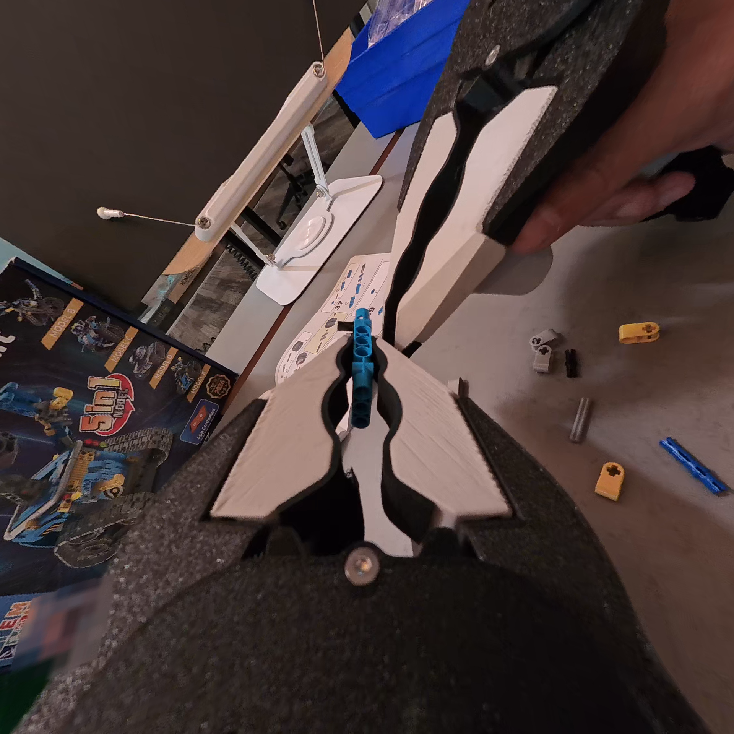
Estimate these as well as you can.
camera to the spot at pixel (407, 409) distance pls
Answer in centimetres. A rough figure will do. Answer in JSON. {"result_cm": 9}
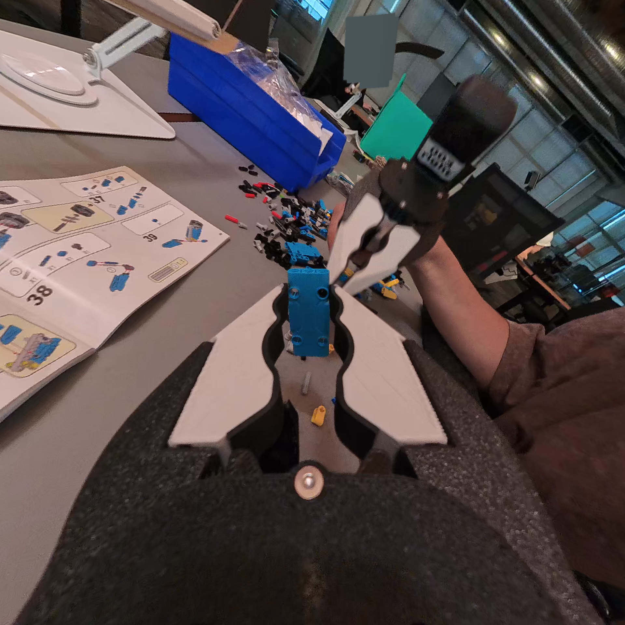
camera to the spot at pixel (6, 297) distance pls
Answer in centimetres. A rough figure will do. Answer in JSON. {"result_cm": 15}
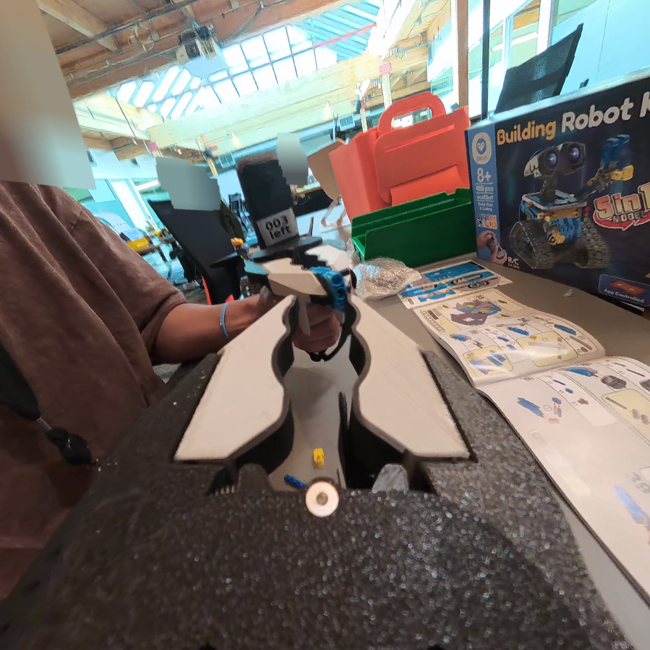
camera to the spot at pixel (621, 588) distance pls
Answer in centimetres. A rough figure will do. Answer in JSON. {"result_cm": 14}
